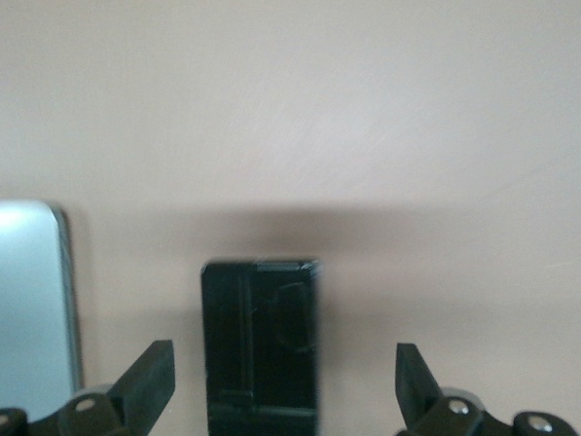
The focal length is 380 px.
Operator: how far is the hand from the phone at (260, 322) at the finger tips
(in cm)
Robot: Looks like 7.1 cm.
